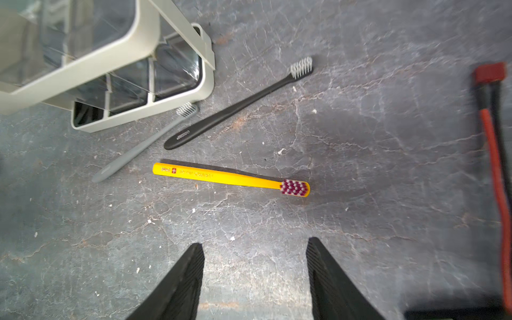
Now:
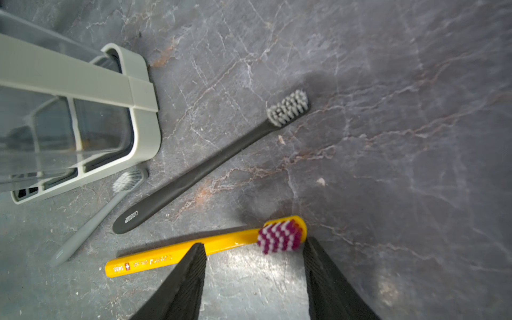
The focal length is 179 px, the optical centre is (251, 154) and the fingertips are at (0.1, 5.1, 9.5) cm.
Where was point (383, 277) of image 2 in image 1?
[342, 160]
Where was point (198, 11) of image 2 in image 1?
[252, 16]
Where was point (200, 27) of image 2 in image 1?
[252, 24]
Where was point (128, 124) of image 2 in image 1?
[199, 68]
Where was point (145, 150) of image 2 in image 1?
[204, 90]
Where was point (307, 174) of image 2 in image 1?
[306, 107]
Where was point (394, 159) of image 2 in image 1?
[352, 99]
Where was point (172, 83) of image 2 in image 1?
[228, 54]
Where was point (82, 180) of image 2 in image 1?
[148, 109]
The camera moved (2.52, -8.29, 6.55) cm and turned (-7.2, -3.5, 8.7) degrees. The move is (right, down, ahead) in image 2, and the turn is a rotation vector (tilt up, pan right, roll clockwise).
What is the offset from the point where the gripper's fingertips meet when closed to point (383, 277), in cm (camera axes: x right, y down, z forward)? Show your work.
In image 1: (342, 160)
Lens distortion: small
Corrected for the turn = (342, 160) rotated by (7.2, 3.5, -8.7) degrees = (355, 122)
Parallax in y = 122 - 277 = -155 px
Pixels from centre = 122 - 154 = -32 px
Depth = (focal length · move down - pixels from centre · move ahead) / parallax = (179 · (-8.29) - (-32) · 6.55) / (-155) = (-1483.91 - (-209.6)) / (-155) = -1274.31 / (-155) = 8.2 cm
Right of the camera ≈ 6.0 cm
Down from the camera ≈ 5.2 cm
Offset = (right, down, depth) - fingertips = (6.0, 5.2, 8.2) - (0.1, 5.1, 9.5) = (5.9, 0.1, -1.3) cm
Between the fingers? no
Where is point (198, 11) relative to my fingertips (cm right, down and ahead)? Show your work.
In image 1: (252, 16)
Lens distortion: small
Corrected for the turn = (252, 16) rotated by (7.2, 3.5, -8.7) degrees = (239, -23)
Parallax in x = 239 - 198 = 41 px
Pixels from centre = 239 - 251 = -12 px
Depth = (focal length · move right - pixels from centre · move ahead) / parallax = (179 · 2.52 - (-12) · 6.55) / 41 = (451.08 - (-78.6)) / 41 = 529.68 / 41 = 12.9 cm
Right of the camera ≈ -3.8 cm
Down from the camera ≈ -9.6 cm
Offset = (right, down, depth) - fingertips = (-3.8, -9.6, 12.9) - (0.1, 5.1, 9.5) = (-3.9, -14.7, 3.4) cm
Between the fingers? no
